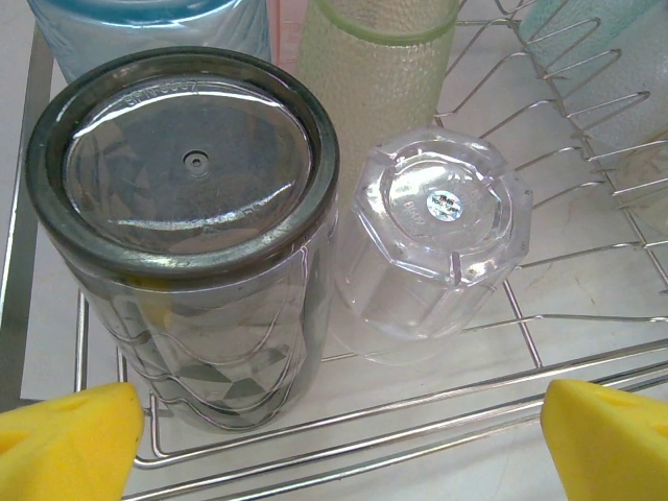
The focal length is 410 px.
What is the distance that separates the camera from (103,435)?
0.265ft

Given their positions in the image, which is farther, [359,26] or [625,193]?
[625,193]

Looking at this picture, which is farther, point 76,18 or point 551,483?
point 551,483

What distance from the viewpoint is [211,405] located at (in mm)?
153

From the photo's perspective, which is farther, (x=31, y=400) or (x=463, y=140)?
(x=31, y=400)

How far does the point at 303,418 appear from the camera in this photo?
8.45 inches

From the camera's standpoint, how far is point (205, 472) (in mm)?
198

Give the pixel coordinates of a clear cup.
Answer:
(438, 219)

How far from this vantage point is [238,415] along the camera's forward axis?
17.2 centimetres

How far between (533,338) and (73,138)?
0.839 feet

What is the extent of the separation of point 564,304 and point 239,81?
0.251m

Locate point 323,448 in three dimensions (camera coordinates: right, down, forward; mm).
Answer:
(-6, 102, 210)

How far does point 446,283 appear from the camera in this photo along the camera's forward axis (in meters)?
0.144

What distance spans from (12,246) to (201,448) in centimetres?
15.9

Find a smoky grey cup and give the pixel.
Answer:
(188, 157)

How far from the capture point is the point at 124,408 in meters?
0.088

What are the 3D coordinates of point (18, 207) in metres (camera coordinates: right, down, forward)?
(-0.190, -0.026, 0.244)

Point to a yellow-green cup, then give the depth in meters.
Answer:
[376,63], 0.159 meters

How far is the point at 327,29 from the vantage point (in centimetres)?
15.8

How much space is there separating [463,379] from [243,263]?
191 millimetres
